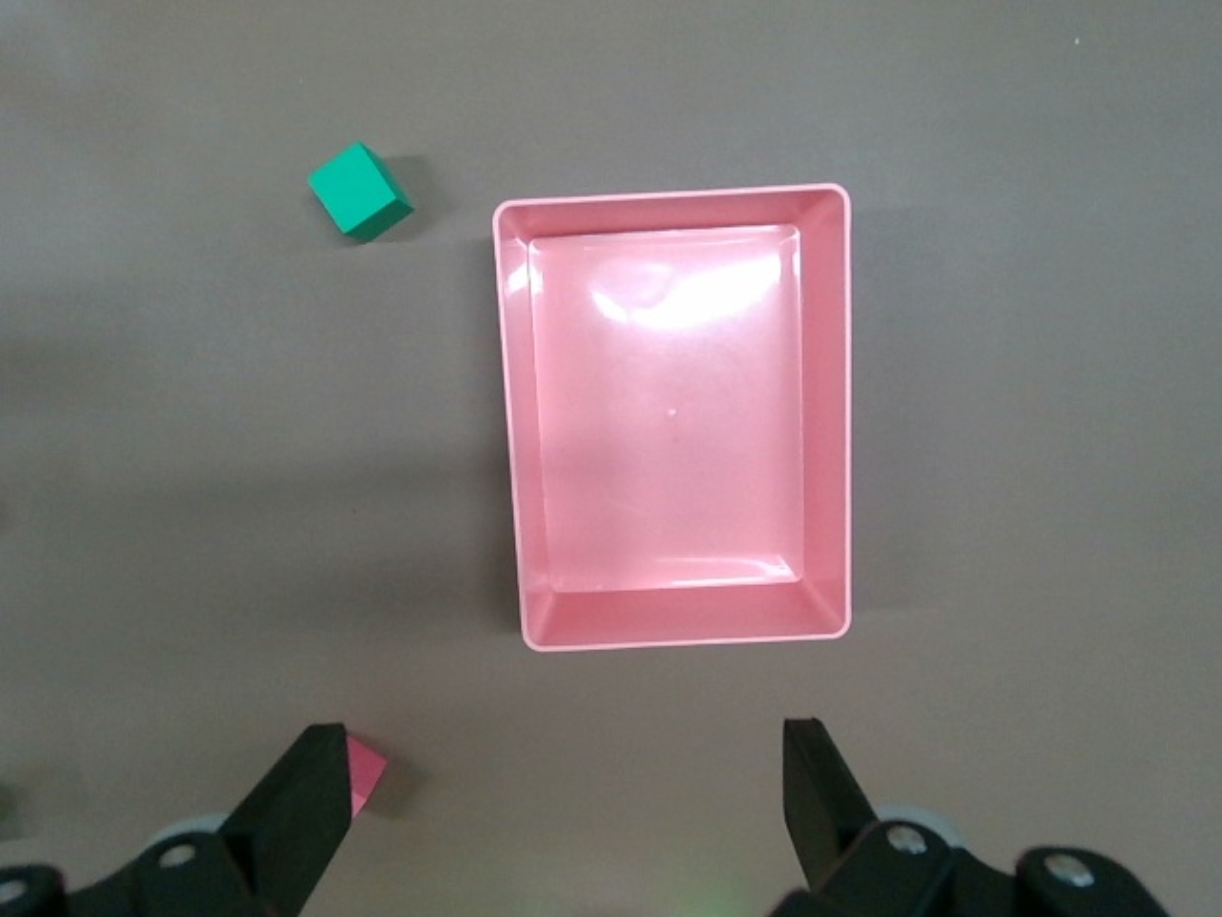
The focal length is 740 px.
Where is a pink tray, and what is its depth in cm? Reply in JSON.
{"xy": [518, 480], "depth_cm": 54.6}
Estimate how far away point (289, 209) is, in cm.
59.7
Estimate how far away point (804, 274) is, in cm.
58.8
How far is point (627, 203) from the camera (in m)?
0.510
